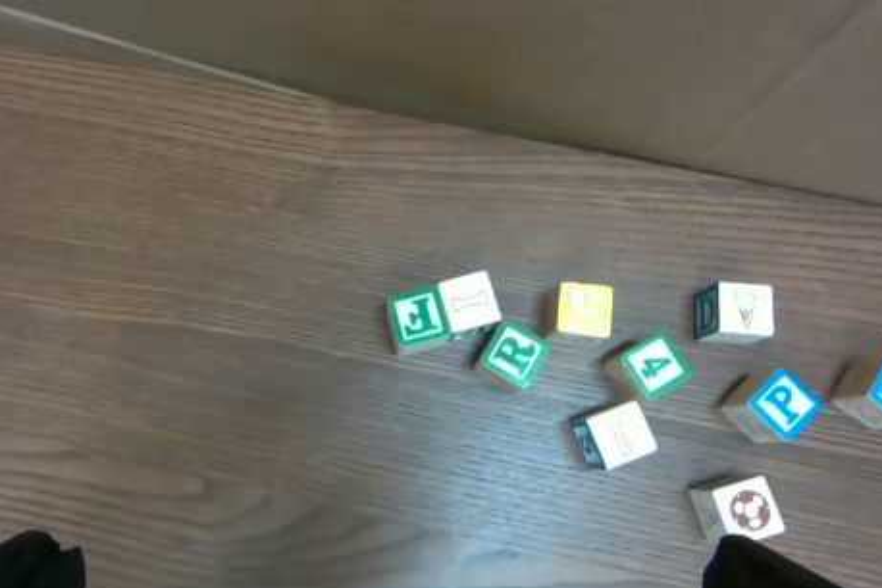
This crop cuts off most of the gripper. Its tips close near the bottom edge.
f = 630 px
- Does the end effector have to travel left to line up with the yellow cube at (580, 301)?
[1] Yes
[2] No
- [2]
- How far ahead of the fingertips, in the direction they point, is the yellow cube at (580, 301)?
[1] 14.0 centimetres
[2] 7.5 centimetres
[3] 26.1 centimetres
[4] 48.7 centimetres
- [3]
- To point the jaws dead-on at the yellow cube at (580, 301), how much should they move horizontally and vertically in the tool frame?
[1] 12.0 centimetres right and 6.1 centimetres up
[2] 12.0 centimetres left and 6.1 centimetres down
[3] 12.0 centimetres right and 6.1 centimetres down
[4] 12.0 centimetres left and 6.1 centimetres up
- [3]
